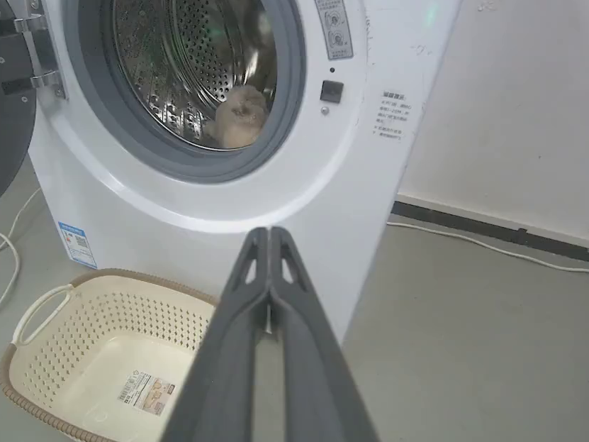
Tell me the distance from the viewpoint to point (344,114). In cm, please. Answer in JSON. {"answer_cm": 39.5}
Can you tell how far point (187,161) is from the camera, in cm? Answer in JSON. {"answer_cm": 51.9}
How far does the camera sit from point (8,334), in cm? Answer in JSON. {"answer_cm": 60.3}
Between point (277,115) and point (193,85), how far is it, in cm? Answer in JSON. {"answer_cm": 47.9}
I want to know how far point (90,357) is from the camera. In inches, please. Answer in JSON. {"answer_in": 23.0}
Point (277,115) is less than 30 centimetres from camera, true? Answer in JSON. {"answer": false}
